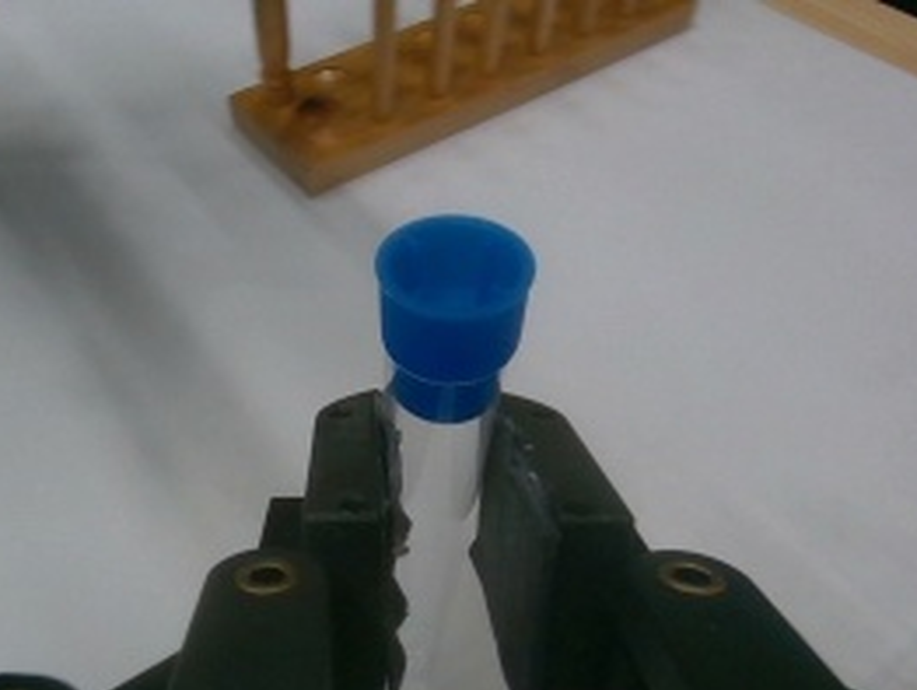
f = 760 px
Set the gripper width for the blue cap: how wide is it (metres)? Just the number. 0.013
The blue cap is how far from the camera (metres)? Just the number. 0.069
